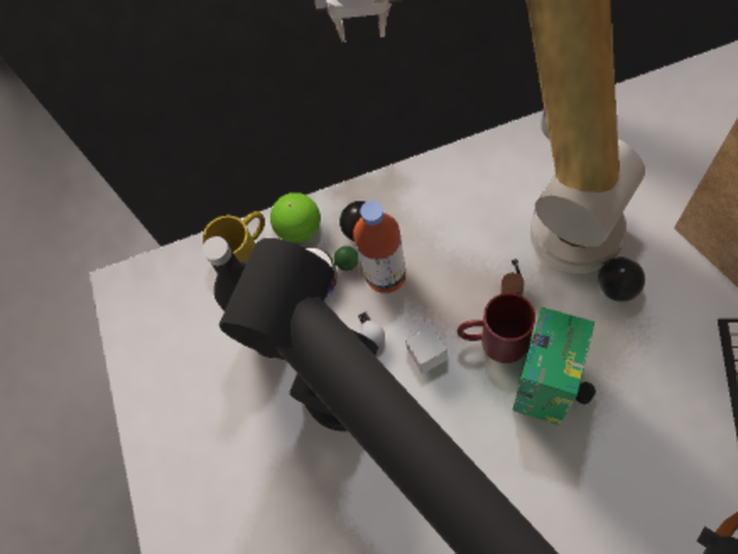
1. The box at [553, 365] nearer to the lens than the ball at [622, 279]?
Yes
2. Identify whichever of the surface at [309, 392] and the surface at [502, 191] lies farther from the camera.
The surface at [502, 191] is further.
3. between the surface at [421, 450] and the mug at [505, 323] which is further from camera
My answer is the mug at [505, 323].
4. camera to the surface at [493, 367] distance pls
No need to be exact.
1049 millimetres, roughly.
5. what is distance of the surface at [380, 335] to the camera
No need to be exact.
Its depth is about 1055 millimetres.
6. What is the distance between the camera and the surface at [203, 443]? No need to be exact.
Roughly 1051 millimetres.
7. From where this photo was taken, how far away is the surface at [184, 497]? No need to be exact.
The surface at [184, 497] sits about 1022 millimetres away.
